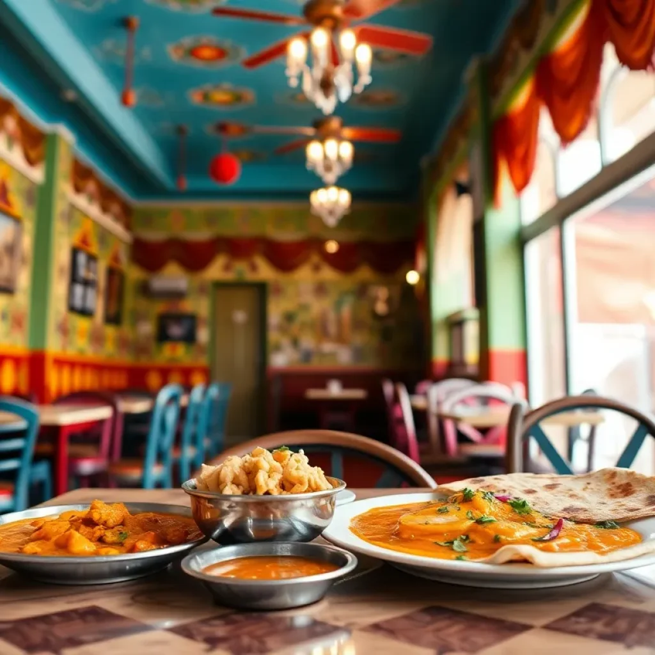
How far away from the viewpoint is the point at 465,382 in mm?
5793

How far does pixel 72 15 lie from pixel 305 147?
332cm

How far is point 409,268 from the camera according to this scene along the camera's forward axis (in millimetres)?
9883

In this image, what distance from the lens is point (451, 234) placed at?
27.0 feet

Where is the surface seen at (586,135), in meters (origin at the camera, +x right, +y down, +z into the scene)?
(1.84, -1.36, 4.58)

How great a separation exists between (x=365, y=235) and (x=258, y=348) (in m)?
2.41

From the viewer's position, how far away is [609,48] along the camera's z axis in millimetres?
4449

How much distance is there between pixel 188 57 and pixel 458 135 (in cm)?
291

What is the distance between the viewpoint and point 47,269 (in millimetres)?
6629

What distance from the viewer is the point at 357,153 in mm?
8422

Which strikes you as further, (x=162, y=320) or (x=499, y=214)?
(x=162, y=320)

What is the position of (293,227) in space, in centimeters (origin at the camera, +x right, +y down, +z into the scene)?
(-53, -154, 992)

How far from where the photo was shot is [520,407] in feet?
5.58

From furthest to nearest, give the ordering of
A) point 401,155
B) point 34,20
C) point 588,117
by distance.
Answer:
point 401,155 → point 34,20 → point 588,117

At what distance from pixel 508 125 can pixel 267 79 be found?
2509mm

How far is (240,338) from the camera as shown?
988 centimetres

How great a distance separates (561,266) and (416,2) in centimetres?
239

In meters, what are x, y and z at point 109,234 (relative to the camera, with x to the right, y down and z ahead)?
(-2.99, -1.28, 8.85)

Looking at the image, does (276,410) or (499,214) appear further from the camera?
(276,410)

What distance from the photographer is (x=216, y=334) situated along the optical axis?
389 inches

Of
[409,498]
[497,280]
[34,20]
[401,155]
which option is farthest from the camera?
[401,155]

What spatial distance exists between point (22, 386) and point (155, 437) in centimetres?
357

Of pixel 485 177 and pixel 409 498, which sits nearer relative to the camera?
pixel 409 498
